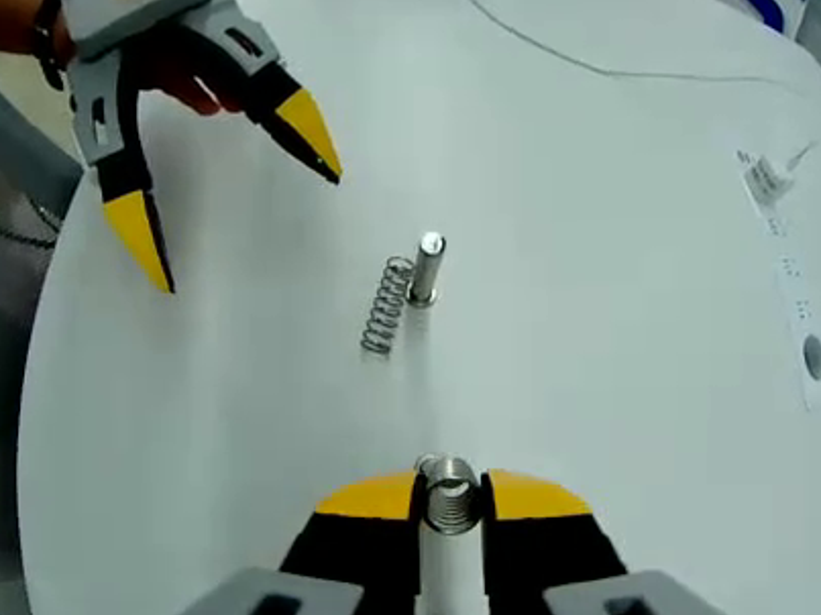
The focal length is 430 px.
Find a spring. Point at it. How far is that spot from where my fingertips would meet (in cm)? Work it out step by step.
Where the fingertips would meet: at (466, 466), depth ≈ 12.5 cm
Spring: at (390, 298), depth ≈ 22.8 cm
Forward = object depth - fingertip depth = 22.8 - 12.5 = 10.3 cm
Right of the fingertips ≈ -3.8 cm
Down from the fingertips ≈ -4.7 cm
Straight-line distance = sqrt(forward^2 + right^2 + down^2) = sqrt(10.3^2 + (-3.8)^2 + (-4.7)^2) = 11.9 cm
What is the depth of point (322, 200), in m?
0.251
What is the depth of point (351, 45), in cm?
32.4
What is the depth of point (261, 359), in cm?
20.4
